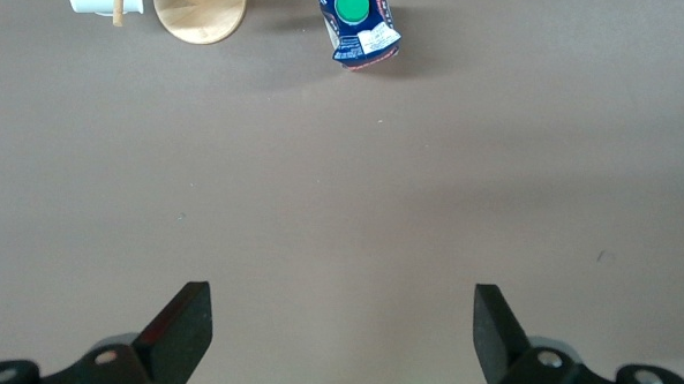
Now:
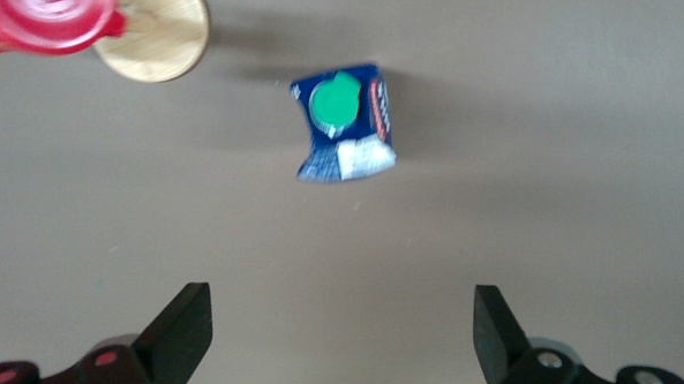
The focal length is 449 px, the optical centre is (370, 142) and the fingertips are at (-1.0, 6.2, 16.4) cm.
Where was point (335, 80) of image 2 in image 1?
out of view
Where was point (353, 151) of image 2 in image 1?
[369, 37]
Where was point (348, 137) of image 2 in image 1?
[364, 29]
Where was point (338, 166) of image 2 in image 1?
[360, 47]
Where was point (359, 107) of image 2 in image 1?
[369, 4]
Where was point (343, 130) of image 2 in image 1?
[360, 23]
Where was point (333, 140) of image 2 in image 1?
[354, 30]
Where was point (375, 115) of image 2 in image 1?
[381, 9]
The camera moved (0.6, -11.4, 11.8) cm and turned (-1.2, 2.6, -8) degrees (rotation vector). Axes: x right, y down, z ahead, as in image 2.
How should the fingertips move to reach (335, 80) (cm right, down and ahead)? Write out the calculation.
In image 1: out of view, so can't triangulate
Estimated depth ≈ 29.3 cm
Right of the camera = (x - centre x) · depth / focal length = (335 - 370) · 29.3 / 449 = -2.3 cm
Down from the camera = (y - centre y) · depth / focal length = (80 - 142) · 29.3 / 449 = -4.0 cm
From the fingertips = (right, down, depth) - fingertips = (-2.3, -4.0, 29.3) - (-1.0, 6.2, 16.4) = (-1.3, -10.2, 12.9) cm
Between the fingers? no
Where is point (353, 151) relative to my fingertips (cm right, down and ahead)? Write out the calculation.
In image 1: (369, 37)
Lens distortion: small
Corrected for the turn = (369, 37) rotated by (1.2, -2.6, 8) degrees = (364, 26)
Disparity in y = 26 - 151 = -125 px
Pixels from centre = 26 - 142 = -116 px
Depth = (focal length · move down - pixels from centre · move ahead) / disparity = (449 · (-11.4) - (-116) · 11.8) / (-125) = (-5118.6 - (-1368.8)) / (-125) = -3749.8 / (-125) = 30.0 cm
Right of the camera = (x - centre x) · depth / focal length = (353 - 370) · 30.0 / 449 = -1.1 cm
Down from the camera = (y - centre y) · depth / focal length = (151 - 142) · 30.0 / 449 = 0.6 cm
From the fingertips = (right, down, depth) - fingertips = (-1.1, 0.6, 30.0) - (-1.0, 6.2, 16.4) = (-0.1, -5.6, 13.6) cm
Between the fingers? no
